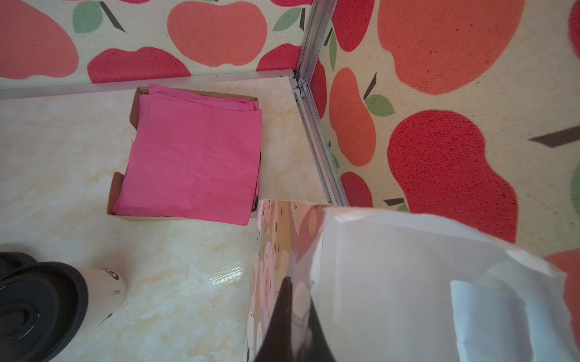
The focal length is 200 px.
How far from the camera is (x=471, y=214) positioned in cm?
22.3

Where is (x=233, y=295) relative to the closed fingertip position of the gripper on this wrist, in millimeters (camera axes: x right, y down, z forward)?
(-94, 135, 230)

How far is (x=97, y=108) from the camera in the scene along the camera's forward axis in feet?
1.242

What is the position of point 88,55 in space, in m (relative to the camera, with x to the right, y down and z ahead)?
(-0.375, -0.200, 0.371)

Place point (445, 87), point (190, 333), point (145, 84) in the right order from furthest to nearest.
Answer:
point (145, 84)
point (190, 333)
point (445, 87)

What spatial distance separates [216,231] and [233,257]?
0.050 meters

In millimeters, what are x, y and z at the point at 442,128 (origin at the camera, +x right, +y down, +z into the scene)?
(173, -47, 236)

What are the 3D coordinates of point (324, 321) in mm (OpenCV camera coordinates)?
(25, 110, 158)

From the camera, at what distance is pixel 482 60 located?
7.44 inches

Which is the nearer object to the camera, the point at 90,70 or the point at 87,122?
the point at 87,122

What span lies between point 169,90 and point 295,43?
29.0 cm

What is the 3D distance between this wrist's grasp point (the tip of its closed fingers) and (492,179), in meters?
0.226

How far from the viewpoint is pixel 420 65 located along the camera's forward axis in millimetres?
247

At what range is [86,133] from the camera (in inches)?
14.20

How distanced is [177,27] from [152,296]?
16.96 inches

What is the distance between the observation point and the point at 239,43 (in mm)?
433

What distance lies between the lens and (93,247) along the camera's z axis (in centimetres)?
30.9

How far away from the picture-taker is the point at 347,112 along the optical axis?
1.339ft

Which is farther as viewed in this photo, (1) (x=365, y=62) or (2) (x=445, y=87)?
(1) (x=365, y=62)

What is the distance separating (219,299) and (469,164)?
37.5 centimetres

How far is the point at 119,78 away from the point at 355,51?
1.561ft

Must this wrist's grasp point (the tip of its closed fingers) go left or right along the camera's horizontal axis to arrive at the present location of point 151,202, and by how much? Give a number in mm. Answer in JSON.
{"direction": "left", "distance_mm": 207}

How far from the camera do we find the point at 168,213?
0.968ft

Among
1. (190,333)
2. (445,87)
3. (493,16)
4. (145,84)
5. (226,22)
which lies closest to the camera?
(493,16)

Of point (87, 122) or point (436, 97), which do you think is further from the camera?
point (87, 122)

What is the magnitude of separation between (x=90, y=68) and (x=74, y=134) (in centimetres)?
13.1

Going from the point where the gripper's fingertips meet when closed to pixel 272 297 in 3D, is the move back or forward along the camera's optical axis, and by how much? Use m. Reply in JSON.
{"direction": "forward", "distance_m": 0.037}
